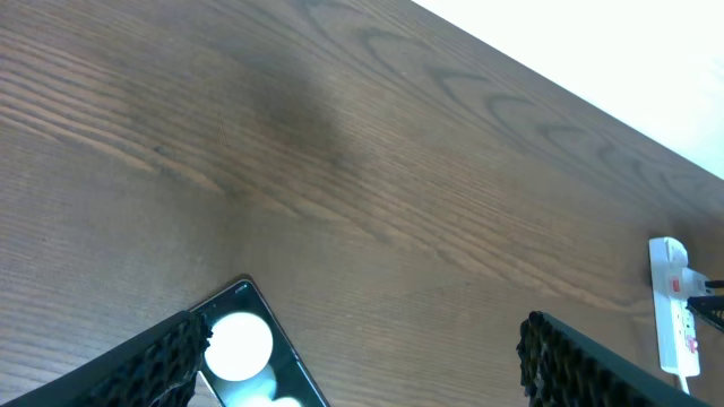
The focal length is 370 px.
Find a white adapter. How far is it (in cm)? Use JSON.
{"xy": [677, 280], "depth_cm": 54.1}
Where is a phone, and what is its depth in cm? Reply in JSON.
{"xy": [279, 386], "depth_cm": 32.3}
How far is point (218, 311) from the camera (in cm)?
31.7
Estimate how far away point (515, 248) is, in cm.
48.2
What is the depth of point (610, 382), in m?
0.063
